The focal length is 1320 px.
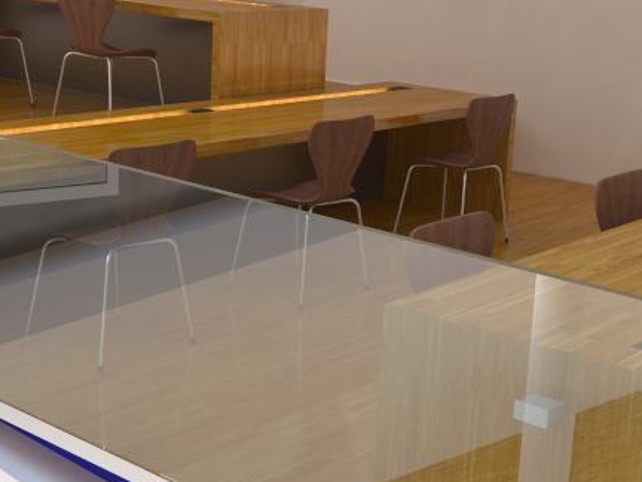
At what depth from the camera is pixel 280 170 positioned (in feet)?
20.4

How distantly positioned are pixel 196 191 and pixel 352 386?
24.4 inches

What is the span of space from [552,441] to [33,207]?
5.53 ft

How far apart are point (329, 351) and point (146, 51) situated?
137 inches

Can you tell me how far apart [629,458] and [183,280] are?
1.24m

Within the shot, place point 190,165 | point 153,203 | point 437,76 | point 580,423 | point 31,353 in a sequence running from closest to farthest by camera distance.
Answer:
point 580,423 < point 153,203 < point 31,353 < point 190,165 < point 437,76

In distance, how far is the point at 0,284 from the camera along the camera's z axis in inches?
148

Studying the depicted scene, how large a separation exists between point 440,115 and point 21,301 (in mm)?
2670

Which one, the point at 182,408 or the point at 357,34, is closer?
the point at 182,408

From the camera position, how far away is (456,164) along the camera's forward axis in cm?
588

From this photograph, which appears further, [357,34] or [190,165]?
[357,34]

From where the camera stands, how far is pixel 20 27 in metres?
7.74

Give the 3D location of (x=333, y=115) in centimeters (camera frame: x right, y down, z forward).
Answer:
(5, -53, 553)

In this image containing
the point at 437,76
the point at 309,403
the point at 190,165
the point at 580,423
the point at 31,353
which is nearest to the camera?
the point at 580,423

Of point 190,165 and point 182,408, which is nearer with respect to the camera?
point 182,408

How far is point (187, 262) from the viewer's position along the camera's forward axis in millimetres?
3183

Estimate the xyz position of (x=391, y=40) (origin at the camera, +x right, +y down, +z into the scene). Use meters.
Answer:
(0.45, -1.26, 8.31)

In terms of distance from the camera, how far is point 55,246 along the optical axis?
3.54 meters

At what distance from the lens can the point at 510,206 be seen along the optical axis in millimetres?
6867

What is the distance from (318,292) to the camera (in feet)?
9.50

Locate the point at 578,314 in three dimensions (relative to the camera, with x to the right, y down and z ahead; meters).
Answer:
(0.48, 0.14, 2.44)

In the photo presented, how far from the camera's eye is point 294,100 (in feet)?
19.8

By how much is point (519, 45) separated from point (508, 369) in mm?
5414
